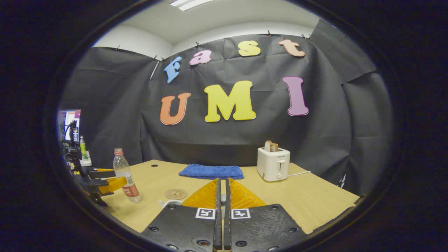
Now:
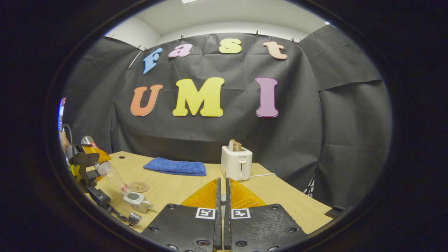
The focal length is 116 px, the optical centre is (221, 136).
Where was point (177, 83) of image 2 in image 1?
[205, 90]
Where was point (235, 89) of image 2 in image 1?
[264, 91]
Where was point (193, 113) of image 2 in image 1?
[226, 118]
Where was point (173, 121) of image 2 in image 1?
[206, 127]
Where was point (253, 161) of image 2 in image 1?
[290, 160]
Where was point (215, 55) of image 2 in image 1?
[237, 59]
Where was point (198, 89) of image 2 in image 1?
[227, 94]
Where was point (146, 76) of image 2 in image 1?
[172, 85]
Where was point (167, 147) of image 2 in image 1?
[202, 153]
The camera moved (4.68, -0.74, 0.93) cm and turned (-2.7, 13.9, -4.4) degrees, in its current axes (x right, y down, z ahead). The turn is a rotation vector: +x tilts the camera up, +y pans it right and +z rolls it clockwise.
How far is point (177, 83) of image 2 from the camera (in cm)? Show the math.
In image 1: (205, 90)
Lens distortion: too large to triangulate
Estimated depth: about 71.7 cm
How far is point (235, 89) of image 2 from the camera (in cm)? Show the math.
In image 1: (264, 91)
Lens distortion: too large to triangulate
Estimated depth: about 67.8 cm
